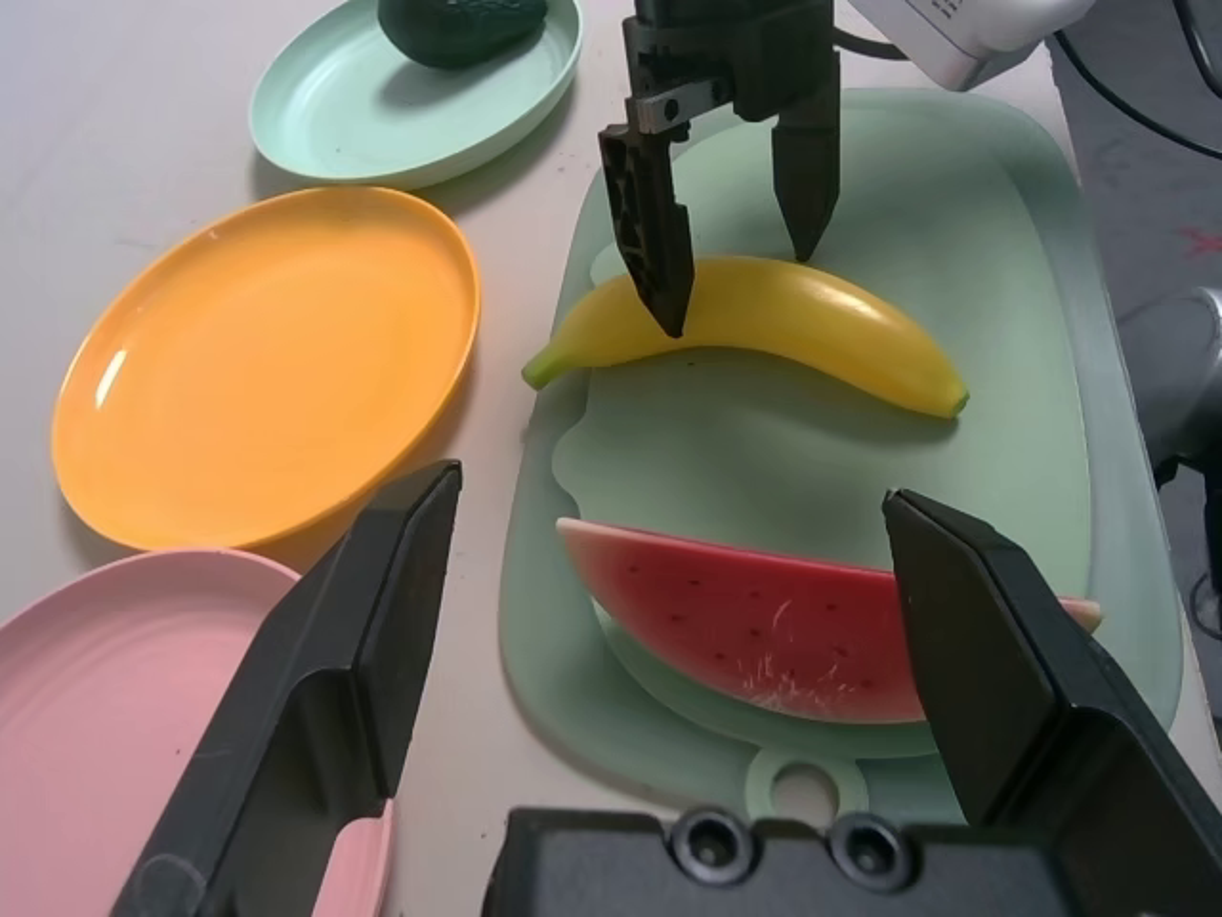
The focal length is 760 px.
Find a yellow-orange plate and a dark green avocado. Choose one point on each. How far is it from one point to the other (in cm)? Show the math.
Yellow-orange plate: pixel (264, 373), depth ≈ 34.8 cm
Dark green avocado: pixel (440, 33), depth ≈ 42.0 cm
Gap across the image ≈ 21.0 cm
Depth gap = 42.0 - 34.8 = 7.2 cm
Total distance = √(gap across the image² + depth gap²) = √(21.0² + 7.2²) = 22.2 cm
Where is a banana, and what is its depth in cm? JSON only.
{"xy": [787, 310], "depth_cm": 26.8}
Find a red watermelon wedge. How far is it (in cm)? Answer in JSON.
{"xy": [791, 635], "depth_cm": 17.8}
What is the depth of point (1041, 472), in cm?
24.8
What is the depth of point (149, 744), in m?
0.27
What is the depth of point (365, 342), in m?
0.34
